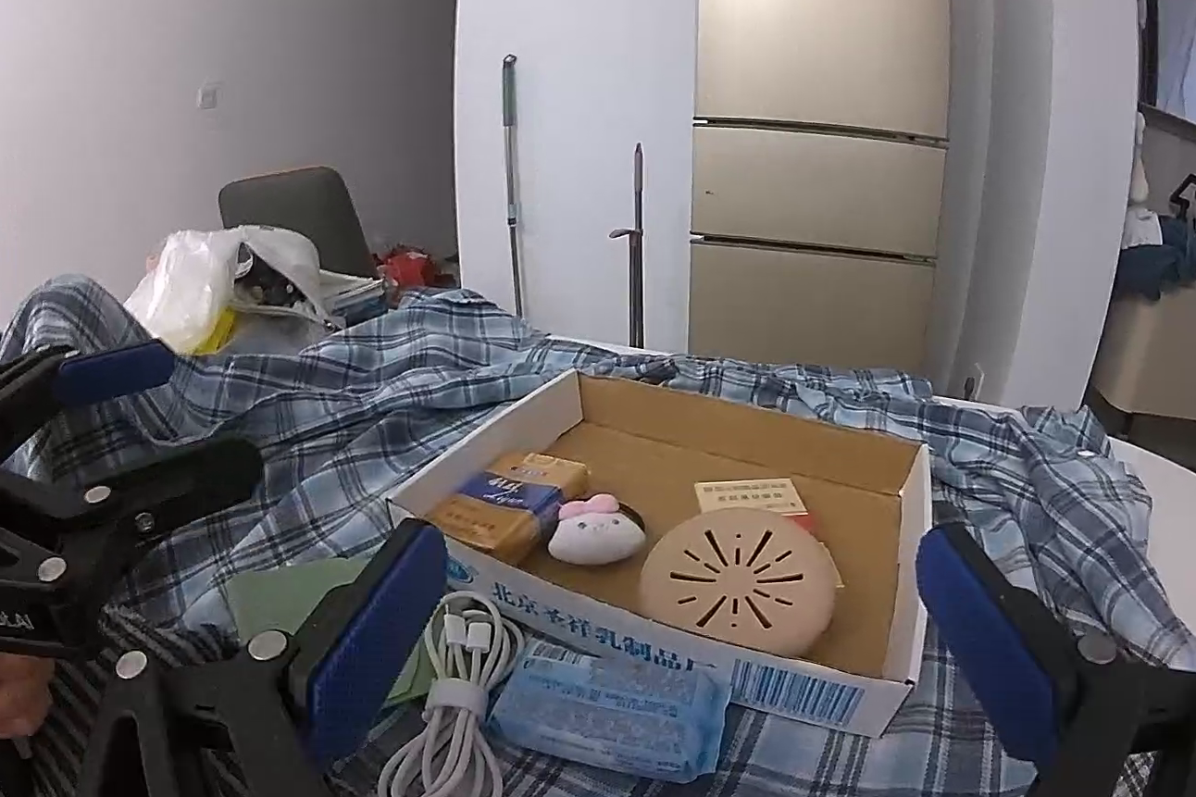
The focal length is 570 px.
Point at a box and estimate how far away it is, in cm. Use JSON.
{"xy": [645, 443], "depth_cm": 38.1}
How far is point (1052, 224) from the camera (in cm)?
105.2
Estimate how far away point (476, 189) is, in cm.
179.4
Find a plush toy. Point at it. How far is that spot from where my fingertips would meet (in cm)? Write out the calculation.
Where the fingertips would meet: at (682, 518), depth ~ 12.9 cm
Plush toy: at (599, 530), depth ~ 26.2 cm
Ahead = object depth - fingertip depth = 26.2 - 12.9 = 13.3 cm
Right of the fingertips ~ -3.8 cm
Down from the fingertips ~ 4.4 cm
Distance = sqrt(ahead**2 + right**2 + down**2) = sqrt(13.3**2 + (-3.8)**2 + 4.4**2) = 14.5 cm
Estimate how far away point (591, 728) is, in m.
0.165
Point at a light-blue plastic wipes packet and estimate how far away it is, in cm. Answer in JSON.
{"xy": [620, 715], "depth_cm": 17.0}
